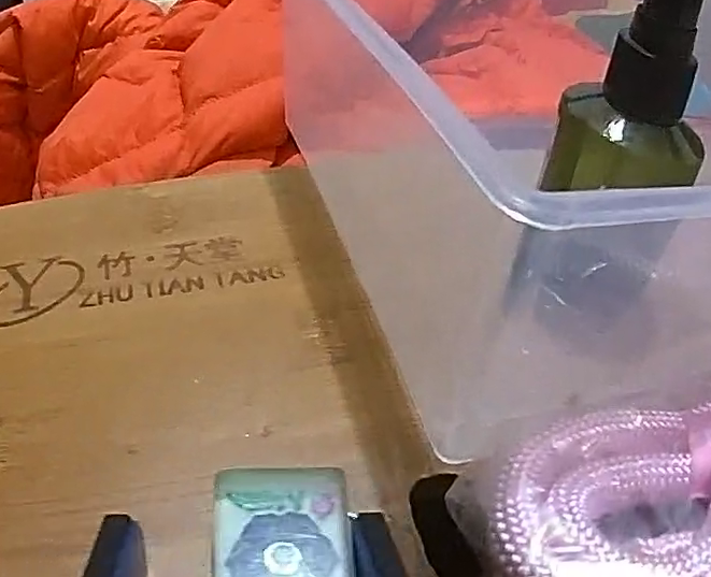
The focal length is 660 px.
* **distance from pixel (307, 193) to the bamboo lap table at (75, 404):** 4 in.
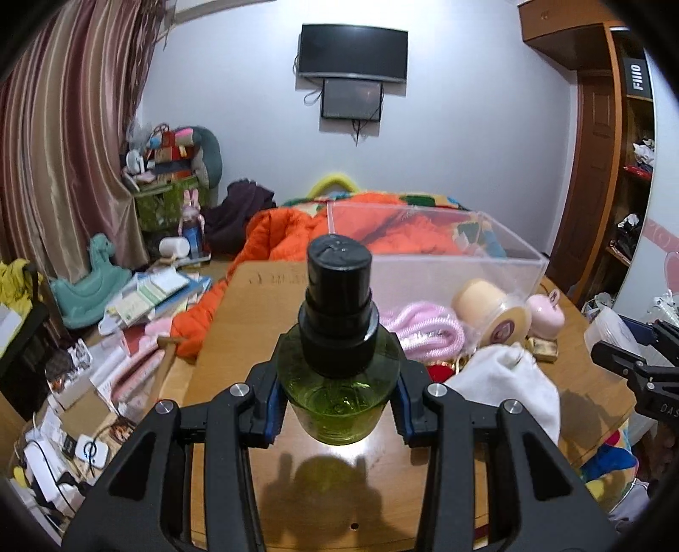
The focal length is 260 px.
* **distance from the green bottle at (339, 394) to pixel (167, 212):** 70 in.
